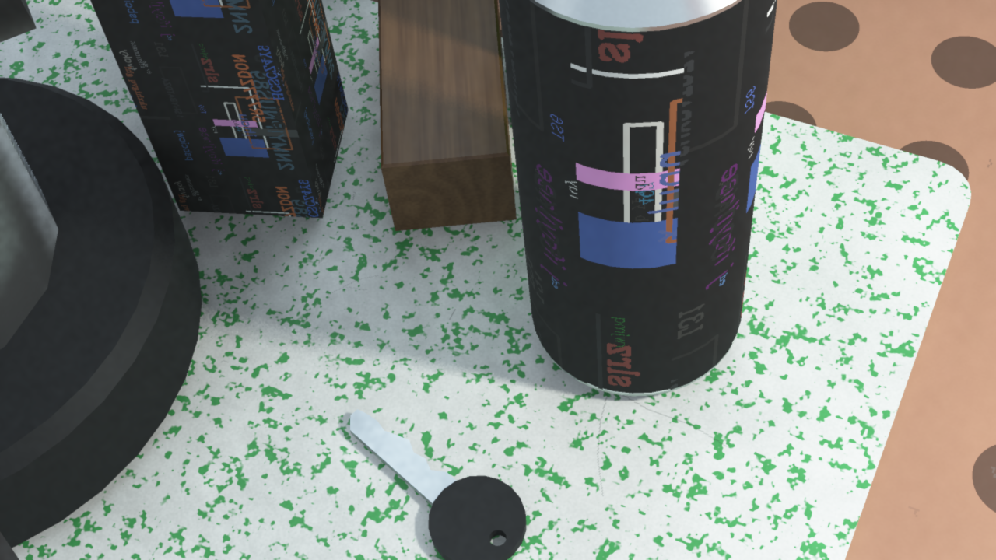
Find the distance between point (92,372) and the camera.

About 32.9 cm.

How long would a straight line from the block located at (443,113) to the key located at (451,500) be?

About 10.2 cm.

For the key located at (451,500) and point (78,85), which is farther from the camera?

Point (78,85).

